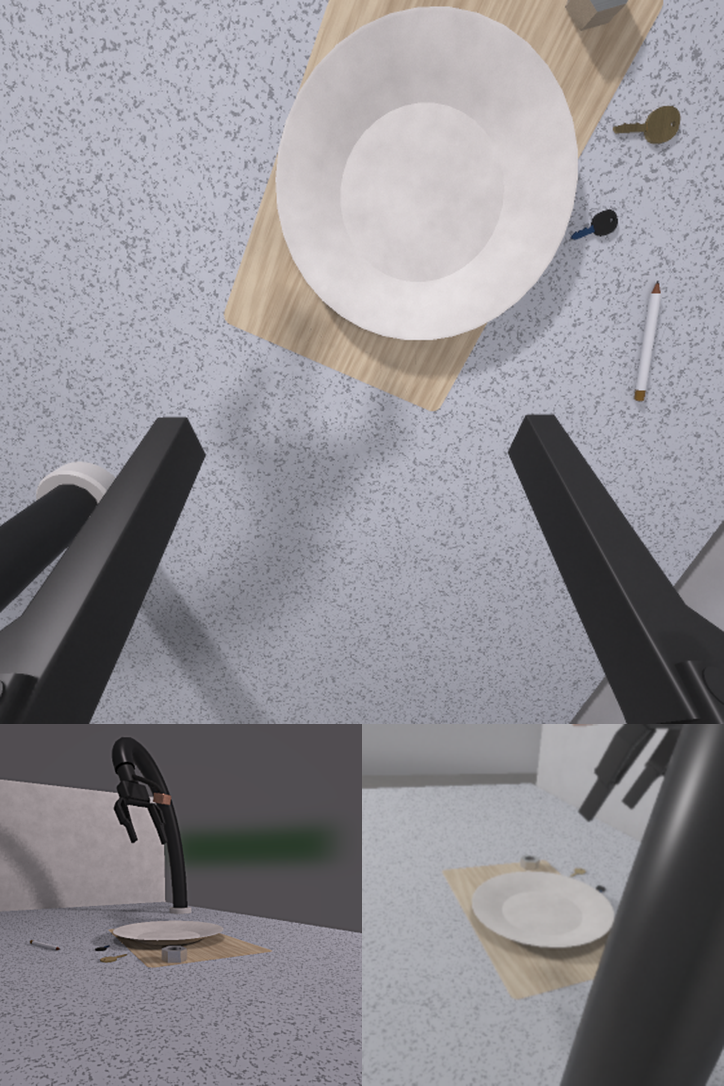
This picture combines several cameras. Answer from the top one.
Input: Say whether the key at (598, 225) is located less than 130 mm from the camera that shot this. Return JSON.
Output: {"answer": false}
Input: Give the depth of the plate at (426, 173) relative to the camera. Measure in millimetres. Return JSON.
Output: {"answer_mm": 293}
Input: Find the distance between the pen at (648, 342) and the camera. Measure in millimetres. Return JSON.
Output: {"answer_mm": 327}
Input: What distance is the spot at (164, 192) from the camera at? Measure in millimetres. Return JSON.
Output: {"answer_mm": 304}
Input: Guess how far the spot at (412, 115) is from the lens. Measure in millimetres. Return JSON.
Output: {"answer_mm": 281}
